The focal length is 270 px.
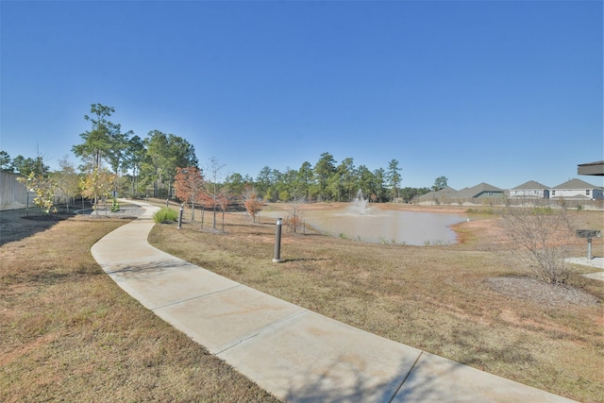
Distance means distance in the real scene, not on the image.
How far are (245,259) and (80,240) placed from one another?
5264 mm

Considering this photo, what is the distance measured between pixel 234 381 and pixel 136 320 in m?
1.69

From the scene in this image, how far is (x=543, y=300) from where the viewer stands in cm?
427

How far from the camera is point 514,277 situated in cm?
541

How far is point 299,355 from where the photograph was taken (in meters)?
2.62

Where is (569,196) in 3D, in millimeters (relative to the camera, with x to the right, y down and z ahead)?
(54622, -963, 54719)

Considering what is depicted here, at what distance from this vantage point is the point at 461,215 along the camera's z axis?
39.9 metres

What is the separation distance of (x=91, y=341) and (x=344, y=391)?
8.26 ft

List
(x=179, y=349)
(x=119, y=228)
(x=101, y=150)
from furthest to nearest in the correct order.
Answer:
(x=101, y=150) → (x=119, y=228) → (x=179, y=349)

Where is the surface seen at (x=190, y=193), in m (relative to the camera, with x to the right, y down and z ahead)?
(-7.13, -0.54, 17.09)

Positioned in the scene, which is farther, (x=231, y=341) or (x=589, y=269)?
(x=589, y=269)

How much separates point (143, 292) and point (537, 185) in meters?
76.0

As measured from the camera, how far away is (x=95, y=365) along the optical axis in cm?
231

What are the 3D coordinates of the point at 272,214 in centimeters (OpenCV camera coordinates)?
(-370, 164, 3334)

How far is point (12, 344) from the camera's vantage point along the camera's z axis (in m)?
2.61

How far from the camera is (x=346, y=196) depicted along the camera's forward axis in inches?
2832

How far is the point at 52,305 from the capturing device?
3.48 meters

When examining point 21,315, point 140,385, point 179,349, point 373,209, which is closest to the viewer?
point 140,385

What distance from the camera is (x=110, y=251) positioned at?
21.8 feet

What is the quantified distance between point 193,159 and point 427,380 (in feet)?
184

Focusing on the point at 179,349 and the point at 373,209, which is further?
the point at 373,209

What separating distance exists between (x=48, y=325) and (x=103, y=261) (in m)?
3.03

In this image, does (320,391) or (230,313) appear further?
(230,313)
